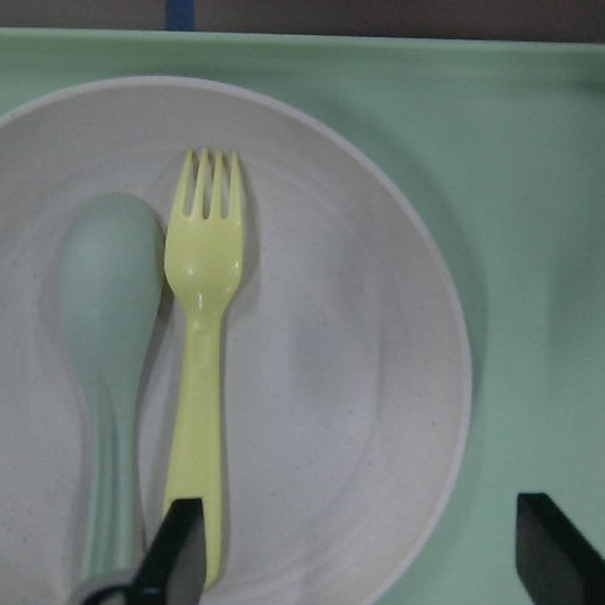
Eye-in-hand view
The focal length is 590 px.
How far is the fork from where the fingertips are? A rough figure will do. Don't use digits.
Ninety-seven millimetres
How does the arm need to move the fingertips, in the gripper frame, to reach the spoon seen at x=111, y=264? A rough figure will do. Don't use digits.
Eighty millimetres to the left, sixty-seven millimetres up, forty-three millimetres forward
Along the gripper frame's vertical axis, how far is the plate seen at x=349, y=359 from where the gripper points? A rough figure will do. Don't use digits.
Thirty-two millimetres up
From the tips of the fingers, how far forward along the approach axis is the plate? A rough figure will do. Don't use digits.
Fifty-seven millimetres
